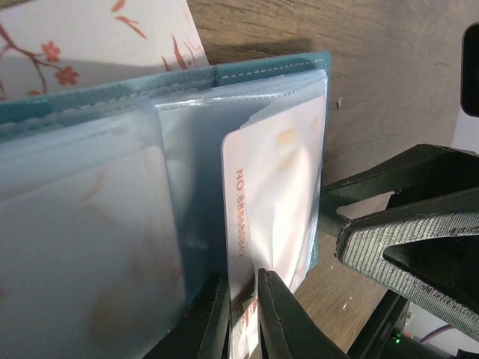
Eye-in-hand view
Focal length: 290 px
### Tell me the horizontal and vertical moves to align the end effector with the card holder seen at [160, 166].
Left 0.019 m, up 0.047 m

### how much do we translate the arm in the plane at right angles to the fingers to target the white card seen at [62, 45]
Left 0.034 m, up 0.072 m

